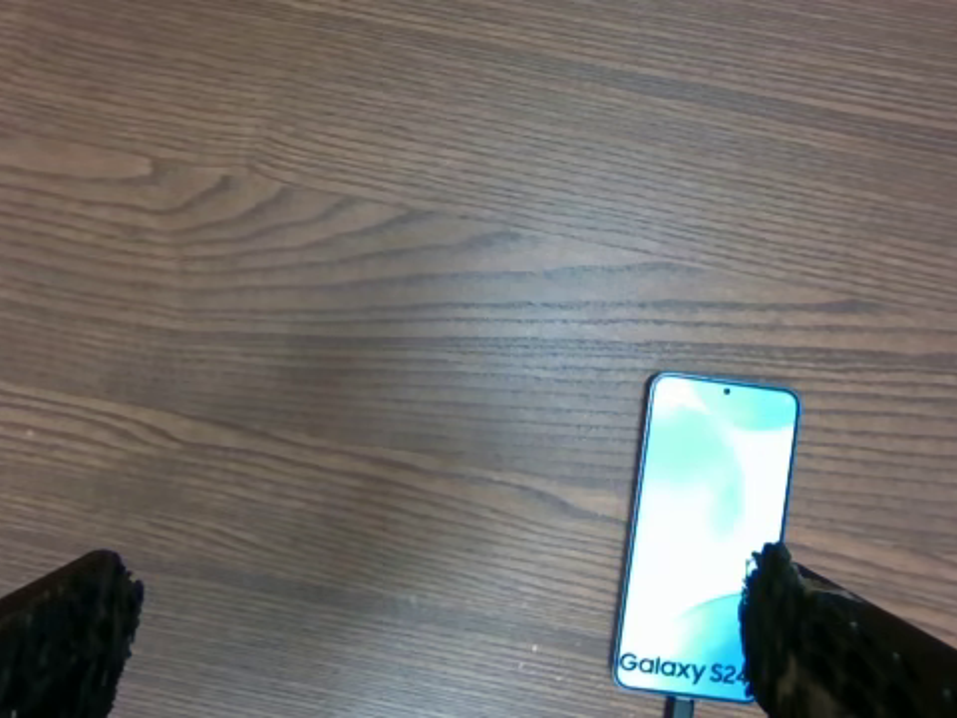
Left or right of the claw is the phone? Right
